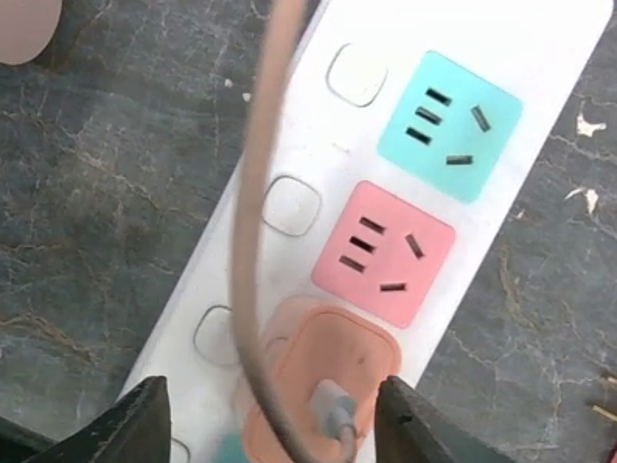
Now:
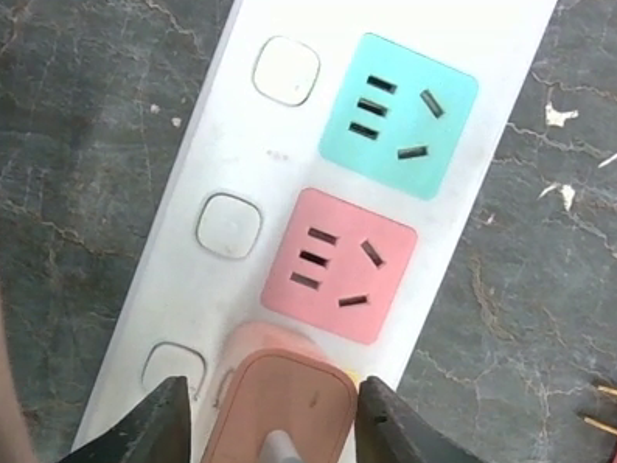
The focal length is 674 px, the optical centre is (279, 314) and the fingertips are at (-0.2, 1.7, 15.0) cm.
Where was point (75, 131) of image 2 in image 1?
[154, 95]
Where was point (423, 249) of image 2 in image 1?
[460, 247]
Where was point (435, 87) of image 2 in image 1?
[485, 105]
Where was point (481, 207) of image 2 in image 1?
[514, 205]
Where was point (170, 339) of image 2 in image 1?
[225, 302]
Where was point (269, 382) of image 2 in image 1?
[324, 336]
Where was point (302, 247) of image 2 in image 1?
[352, 233]
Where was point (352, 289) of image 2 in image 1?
[392, 276]
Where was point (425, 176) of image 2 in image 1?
[468, 182]
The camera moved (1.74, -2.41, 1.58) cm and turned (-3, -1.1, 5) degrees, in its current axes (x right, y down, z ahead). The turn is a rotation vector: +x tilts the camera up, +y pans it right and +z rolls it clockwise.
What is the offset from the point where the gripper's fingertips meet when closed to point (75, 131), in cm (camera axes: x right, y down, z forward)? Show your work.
In image 1: (154, 95)
Lens distortion: small
Corrected for the turn = (154, 95) rotated by (3, 1.1, -5) degrees = (145, 68)
Shift in x = 145 − 75 = 70 px
Pixels from centre = 145 − 279 = -134 px
Depth = (focal length × move right − pixels from centre × move ahead) ÷ shift = (674 × 1.74 − (-134) × 1.58) ÷ 70 = (1172.76 − (-211.72)) ÷ 70 = 1384.48 ÷ 70 = 19.8 cm
Right of the camera = (x − centre x) × depth ÷ focal length = (75 − 279) × 19.8 ÷ 674 = -6.0 cm
Down from the camera = (y − centre y) × depth ÷ focal length = (131 − 314) × 19.8 ÷ 674 = -5.4 cm
Offset = (right, down, depth) − fingertips = (-6.0, -5.4, 19.8) − (-0.2, 1.7, 15.0) = (-5.8, -7.1, 4.8) cm
Between the fingers? no
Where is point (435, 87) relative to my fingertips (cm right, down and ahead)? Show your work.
In image 1: (485, 105)
Lens distortion: small
Corrected for the turn = (485, 105) rotated by (3, 1.1, -5) degrees = (482, 46)
Shift in x = 482 − 435 = 47 px
Pixels from centre = 482 − 279 = 203 px
Depth = (focal length × move right − pixels from centre × move ahead) ÷ shift = (674 × 1.74 − 203 × 1.58) ÷ 47 = (1172.76 − 320.74) ÷ 47 = 852.02 ÷ 47 = 18.1 cm
Right of the camera = (x − centre x) × depth ÷ focal length = (435 − 279) × 18.1 ÷ 674 = 4.2 cm
Down from the camera = (y − centre y) × depth ÷ focal length = (87 − 314) × 18.1 ÷ 674 = -6.1 cm
Offset = (right, down, depth) − fingertips = (4.2, -6.1, 18.1) − (-0.2, 1.7, 15.0) = (4.4, -7.8, 3.1) cm
Between the fingers? no
